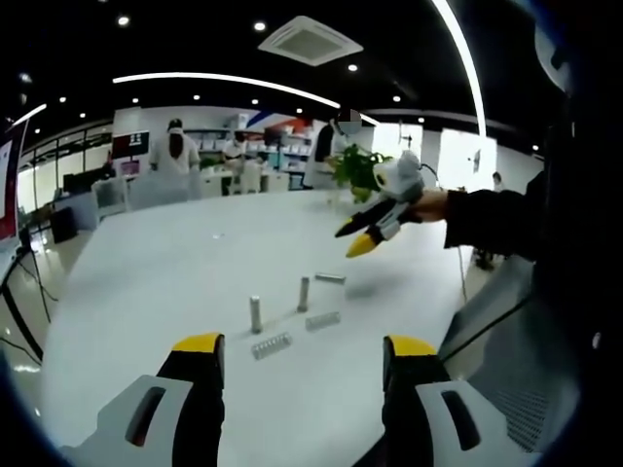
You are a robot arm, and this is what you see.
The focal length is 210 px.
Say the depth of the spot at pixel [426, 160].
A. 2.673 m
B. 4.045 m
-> B
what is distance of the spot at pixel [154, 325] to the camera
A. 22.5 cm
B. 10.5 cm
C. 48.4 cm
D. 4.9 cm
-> A
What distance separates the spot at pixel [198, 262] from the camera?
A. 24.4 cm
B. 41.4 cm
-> B
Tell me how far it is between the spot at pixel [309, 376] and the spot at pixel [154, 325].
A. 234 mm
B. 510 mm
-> A
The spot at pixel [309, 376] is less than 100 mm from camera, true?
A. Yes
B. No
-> B
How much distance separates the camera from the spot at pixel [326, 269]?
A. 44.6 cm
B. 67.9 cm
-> A
